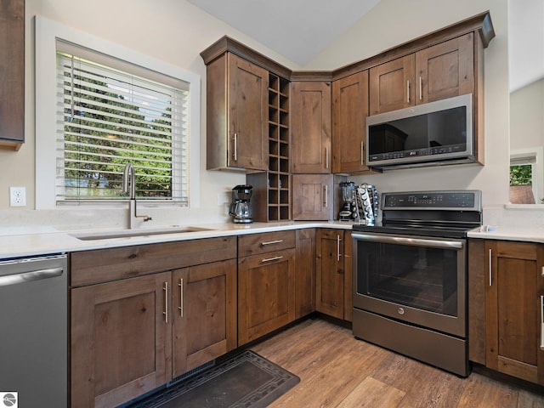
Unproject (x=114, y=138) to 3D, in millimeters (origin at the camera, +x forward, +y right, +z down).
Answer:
(2113, -1146, -479)

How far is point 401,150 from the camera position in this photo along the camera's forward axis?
2426mm

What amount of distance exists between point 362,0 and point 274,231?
98.0 inches

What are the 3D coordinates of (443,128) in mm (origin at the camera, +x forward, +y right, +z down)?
(2215, 1305, -573)

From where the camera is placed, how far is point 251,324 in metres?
2.04

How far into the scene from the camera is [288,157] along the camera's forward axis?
9.61 ft

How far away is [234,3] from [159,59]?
89cm

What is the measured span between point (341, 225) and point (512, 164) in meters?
1.40

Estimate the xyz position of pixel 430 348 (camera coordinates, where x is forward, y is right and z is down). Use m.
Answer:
(1.92, 1.05, 0.96)

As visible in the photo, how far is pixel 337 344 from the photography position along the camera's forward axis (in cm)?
221

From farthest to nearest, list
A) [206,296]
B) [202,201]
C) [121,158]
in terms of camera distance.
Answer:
[202,201]
[121,158]
[206,296]

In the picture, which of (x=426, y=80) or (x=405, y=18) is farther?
(x=405, y=18)

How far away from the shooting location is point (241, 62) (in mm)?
2467

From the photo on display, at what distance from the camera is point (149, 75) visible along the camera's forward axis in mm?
2254

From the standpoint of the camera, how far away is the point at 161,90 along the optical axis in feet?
7.77

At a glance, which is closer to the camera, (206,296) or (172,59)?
(206,296)

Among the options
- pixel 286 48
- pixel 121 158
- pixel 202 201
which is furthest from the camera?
pixel 286 48

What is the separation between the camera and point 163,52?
2305 millimetres

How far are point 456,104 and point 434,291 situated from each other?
4.48ft

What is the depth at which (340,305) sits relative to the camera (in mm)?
2457

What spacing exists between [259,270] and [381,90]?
6.22ft

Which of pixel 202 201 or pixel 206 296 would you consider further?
pixel 202 201

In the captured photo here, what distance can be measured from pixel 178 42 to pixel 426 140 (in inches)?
85.0
